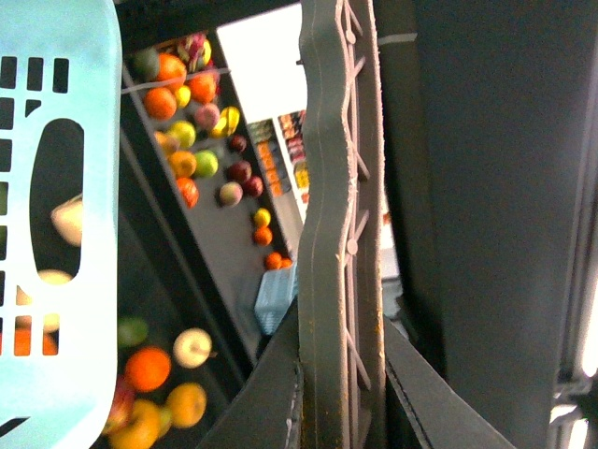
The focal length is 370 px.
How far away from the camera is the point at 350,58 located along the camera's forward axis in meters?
0.08

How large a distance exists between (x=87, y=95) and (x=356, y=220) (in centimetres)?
23.4

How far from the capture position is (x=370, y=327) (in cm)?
7.4

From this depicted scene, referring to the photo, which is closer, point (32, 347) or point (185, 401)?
point (32, 347)

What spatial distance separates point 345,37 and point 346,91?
0.01m

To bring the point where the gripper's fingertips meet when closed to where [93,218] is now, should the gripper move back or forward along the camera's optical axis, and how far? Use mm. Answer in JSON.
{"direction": "forward", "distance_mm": 135}

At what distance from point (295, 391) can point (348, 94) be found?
0.06 metres

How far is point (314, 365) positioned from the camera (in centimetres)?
6.9

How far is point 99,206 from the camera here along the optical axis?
0.24 meters

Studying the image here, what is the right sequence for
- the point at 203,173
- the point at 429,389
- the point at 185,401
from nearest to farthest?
the point at 429,389
the point at 185,401
the point at 203,173

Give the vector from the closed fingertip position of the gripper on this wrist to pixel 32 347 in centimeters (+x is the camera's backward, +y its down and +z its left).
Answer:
(-12.0, 5.0, 16.9)

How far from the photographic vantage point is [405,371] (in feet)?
0.23

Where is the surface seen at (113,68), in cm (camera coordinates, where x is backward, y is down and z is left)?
(-23.9, -10.3, 12.0)

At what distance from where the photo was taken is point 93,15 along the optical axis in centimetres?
23.4

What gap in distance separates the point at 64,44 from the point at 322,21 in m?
0.23

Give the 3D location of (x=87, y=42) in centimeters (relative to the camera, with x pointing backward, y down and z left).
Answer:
(-23.6, -11.9, 13.5)

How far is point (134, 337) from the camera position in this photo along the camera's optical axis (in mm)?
671

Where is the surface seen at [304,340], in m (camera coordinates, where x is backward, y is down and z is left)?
(-0.073, 0.022, -0.001)

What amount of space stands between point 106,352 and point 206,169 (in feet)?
2.90

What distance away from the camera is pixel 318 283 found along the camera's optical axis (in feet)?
0.23

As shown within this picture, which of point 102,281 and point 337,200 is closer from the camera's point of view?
point 337,200

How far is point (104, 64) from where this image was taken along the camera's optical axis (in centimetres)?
23.7

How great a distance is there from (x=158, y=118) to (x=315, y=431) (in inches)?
37.91

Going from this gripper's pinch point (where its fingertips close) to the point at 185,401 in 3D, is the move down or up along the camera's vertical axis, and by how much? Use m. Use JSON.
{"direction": "down", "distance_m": 0.346}

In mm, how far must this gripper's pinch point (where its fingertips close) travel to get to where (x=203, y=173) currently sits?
1029

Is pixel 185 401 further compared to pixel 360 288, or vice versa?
pixel 185 401

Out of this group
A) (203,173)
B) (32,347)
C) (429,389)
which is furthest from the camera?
(203,173)
